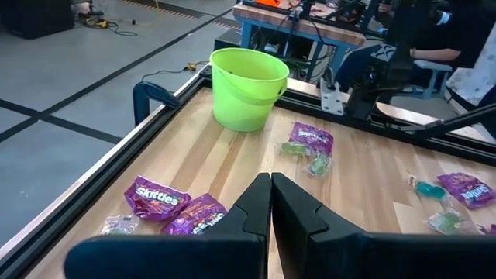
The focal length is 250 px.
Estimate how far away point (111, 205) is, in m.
0.313
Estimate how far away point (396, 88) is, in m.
0.491
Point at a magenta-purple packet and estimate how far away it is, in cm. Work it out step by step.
Location: (307, 135)
Edge pixels: (292, 131), (332, 145)
Apparent span = √((332 - 292)² + (145 - 131)²) = 42 px
Actual span ≈ 8.3 cm
Depth = focal length × actual span / apparent span = 250 × 8.3 / 42 = 49.4 cm
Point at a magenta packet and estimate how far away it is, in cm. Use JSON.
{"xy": [470, 191], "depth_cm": 44.2}
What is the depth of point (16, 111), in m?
1.698
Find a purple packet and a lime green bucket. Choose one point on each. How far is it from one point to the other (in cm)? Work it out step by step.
Purple packet: pixel (157, 201), depth ≈ 31.9 cm
Lime green bucket: pixel (243, 70), depth ≈ 53.2 cm
Offset in the image plane ≈ 25.1 cm
Depth offset = 53.2 - 31.9 = 21.3 cm
Distance = √(offset in the image plane² + depth offset²) = √(25.1² + 21.3²) = 32.9 cm
